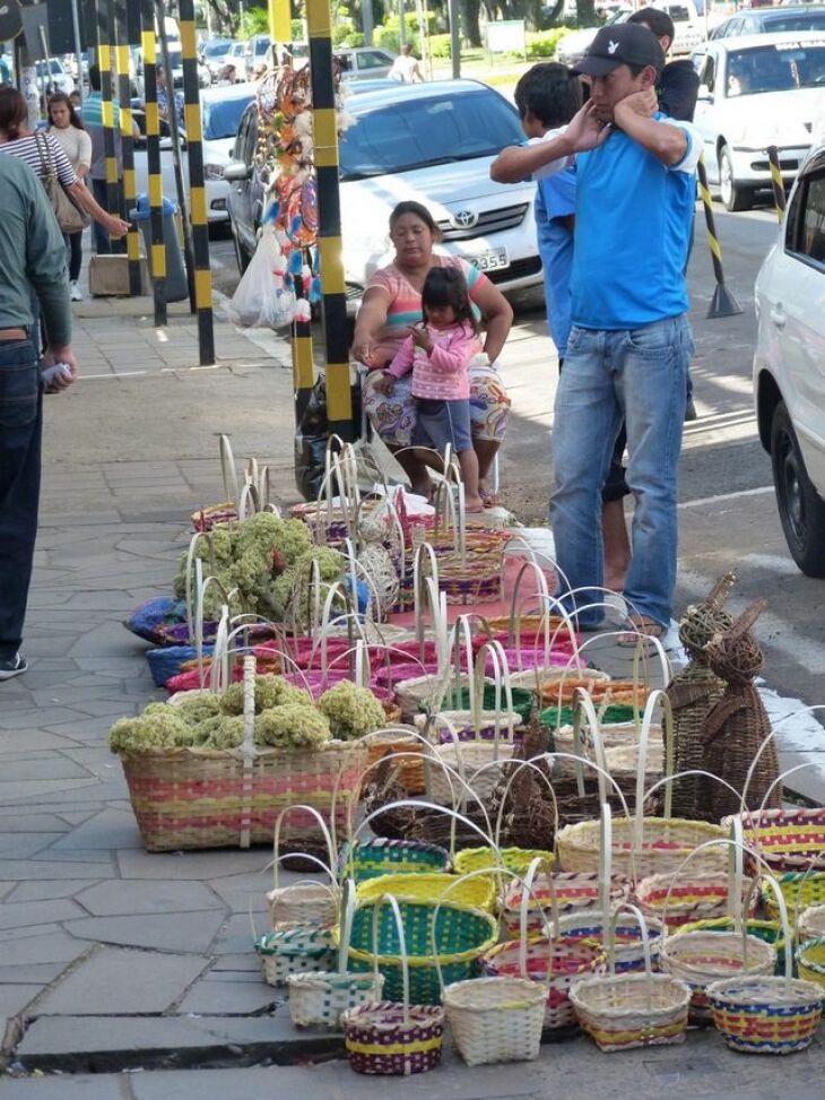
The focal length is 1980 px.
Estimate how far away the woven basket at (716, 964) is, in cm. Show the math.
Endpoints: (661, 968), (776, 968)
Physical size ≈ 24.1 cm
Apparent size = 776 - 661 = 115 px
Distance from the camera = focal length × physical size / apparent size = 1980 × 24.1 / 115 = 414.9 cm
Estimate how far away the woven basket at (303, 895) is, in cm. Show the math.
Endpoints: (298, 805), (304, 927)
Physical size ≈ 27.8 cm
Apparent size = √((304 - 298)² + (927 - 805)²) = 122 px
Distance from the camera = focal length × physical size / apparent size = 1980 × 27.8 / 122 = 451.2 cm
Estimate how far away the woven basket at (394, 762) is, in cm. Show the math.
Endpoints: (362, 783), (425, 783)
Physical size ≈ 17.6 cm
Apparent size = 425 - 362 = 63 px
Distance from the camera = focal length × physical size / apparent size = 1980 × 17.6 / 63 = 553.1 cm
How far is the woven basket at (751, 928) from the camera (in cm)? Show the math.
Endpoints: (681, 927), (784, 972)
Physical size ≈ 24.3 cm
Apparent size = √((784 - 681)² + (972 - 927)²) = 112 px
Distance from the camera = focal length × physical size / apparent size = 1980 × 24.3 / 112 = 429.6 cm
